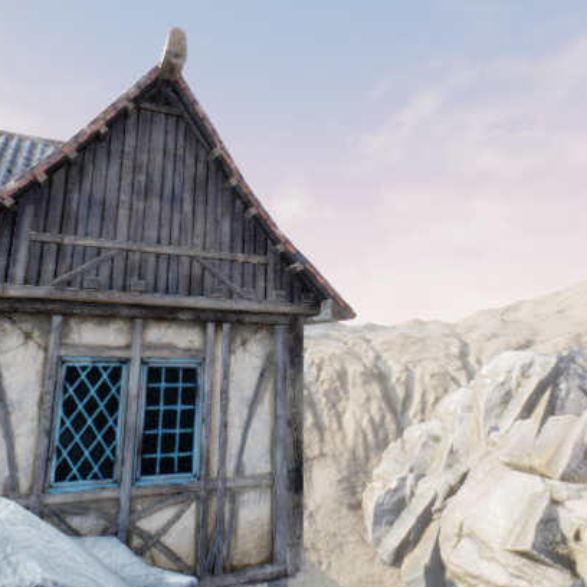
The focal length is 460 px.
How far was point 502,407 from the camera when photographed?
30.5m

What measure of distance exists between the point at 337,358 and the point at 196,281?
43571 millimetres

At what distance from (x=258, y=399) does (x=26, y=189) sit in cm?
357

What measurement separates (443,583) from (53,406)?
81.1 ft

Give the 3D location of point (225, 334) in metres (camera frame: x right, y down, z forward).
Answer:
(-0.86, 0.48, 5.66)

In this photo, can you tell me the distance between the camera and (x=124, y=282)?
5.06 meters

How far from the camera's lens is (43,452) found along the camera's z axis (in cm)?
465

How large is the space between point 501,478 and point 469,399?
8.14 m

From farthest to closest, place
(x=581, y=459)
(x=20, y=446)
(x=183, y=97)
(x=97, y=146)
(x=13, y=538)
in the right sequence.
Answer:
(x=581, y=459), (x=183, y=97), (x=97, y=146), (x=20, y=446), (x=13, y=538)

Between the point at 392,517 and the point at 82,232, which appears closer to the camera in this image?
the point at 82,232

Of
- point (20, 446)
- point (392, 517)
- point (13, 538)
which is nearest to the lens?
point (13, 538)

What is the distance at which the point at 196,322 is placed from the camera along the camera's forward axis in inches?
218

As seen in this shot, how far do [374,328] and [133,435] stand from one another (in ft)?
227

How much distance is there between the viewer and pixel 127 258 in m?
5.10

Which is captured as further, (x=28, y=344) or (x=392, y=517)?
(x=392, y=517)

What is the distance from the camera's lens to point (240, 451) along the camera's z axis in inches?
220

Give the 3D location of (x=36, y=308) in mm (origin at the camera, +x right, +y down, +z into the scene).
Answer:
(-2750, 151, 4732)

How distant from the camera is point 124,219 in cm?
513

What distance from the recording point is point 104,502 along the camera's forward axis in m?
4.89

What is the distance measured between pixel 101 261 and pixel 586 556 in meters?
24.7

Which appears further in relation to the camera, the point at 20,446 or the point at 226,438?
the point at 226,438

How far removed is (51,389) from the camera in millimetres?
4733

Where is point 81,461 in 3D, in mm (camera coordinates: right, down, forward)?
(-2241, 1735, 4833)
